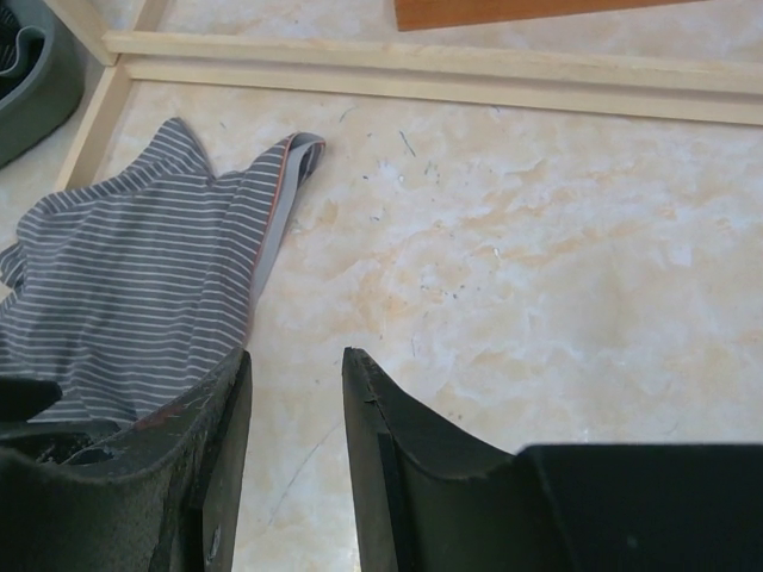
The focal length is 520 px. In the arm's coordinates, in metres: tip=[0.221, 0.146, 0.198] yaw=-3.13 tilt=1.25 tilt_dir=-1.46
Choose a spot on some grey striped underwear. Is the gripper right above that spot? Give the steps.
Grey striped underwear: pixel (135, 267)
Spot straight below the gripper: (385, 428)
Gap right in the picture: about -0.183 m
Gap up in the picture: about 0.122 m
Picture right, in the arm's axes = (cos(yaw), sin(yaw)) = (cos(-3.13), sin(-3.13)) = (-1.000, -0.012)
Picture up, in the arm's axes = (-sin(yaw), cos(yaw)) = (0.012, -1.000)
Move = gap right * picture right + gap up * picture up = -0.183 * (-1.000, -0.012) + 0.122 * (0.012, -1.000) = (0.184, -0.120) m
Target = tip + move = (0.221, 0.146) + (0.184, -0.120) = (0.405, 0.026) m
Distance to move = sqrt(0.184^2 + (-0.120)^2) = 0.220 m
Lined up (within 0.02 m)? 0.220 >= 0.02, so no
